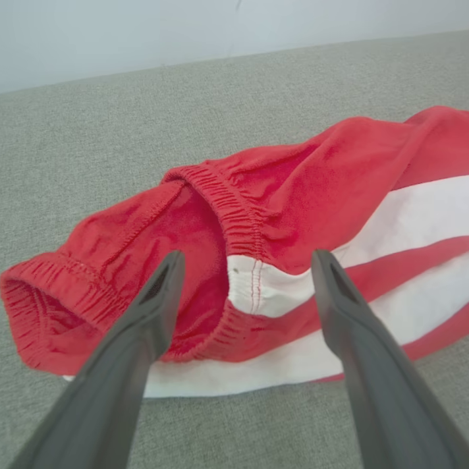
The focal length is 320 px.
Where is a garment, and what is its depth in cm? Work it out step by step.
Pixel: (433, 196)
Edges: (267, 147), (333, 376)
Apparent size = sqrt((333 - 267)**2 + (376 - 147)**2) = 238 px
Real size ~ 13.0 cm
Depth = focal length * real size / apparent size = 320 * 13.0 / 238 = 17.5 cm
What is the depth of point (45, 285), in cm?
13.9
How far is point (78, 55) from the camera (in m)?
0.431
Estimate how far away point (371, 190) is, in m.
0.176
